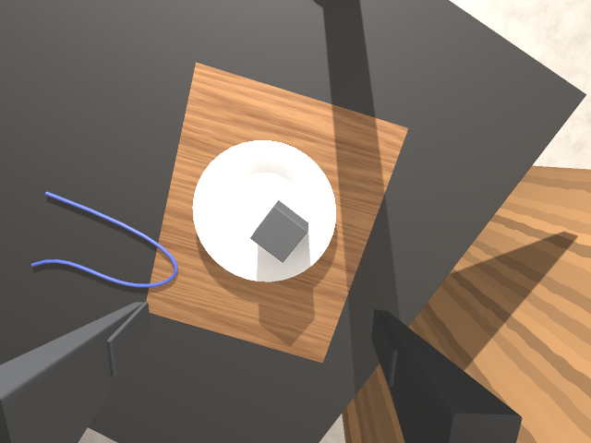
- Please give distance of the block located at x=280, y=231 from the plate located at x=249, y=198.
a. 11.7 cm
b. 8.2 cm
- b.
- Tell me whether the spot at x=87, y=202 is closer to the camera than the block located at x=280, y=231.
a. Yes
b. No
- b.
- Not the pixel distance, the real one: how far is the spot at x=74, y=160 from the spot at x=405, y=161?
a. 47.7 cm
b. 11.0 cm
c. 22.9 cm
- a.
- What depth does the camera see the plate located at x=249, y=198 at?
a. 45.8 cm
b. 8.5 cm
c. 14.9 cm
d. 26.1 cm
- a.
